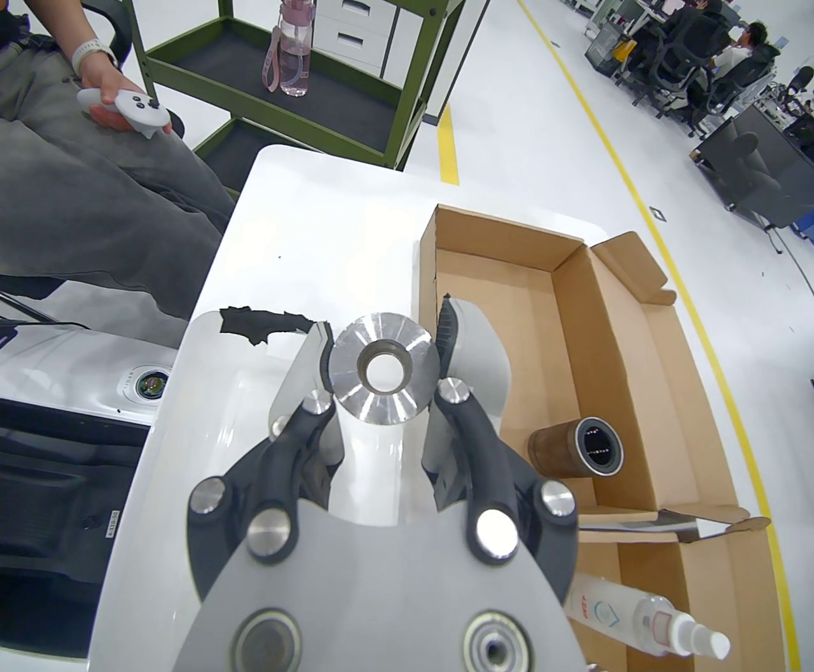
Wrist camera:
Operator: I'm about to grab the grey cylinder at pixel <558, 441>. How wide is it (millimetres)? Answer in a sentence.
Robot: Measured across, the grey cylinder at pixel <558, 441> comes to 50 mm.
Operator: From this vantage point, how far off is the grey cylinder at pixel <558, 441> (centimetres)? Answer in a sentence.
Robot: Looking through the camera, the grey cylinder at pixel <558, 441> is about 28.3 cm away.
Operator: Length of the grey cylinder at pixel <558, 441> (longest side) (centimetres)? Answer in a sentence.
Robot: From one end to the other, the grey cylinder at pixel <558, 441> is roughly 8.5 cm.
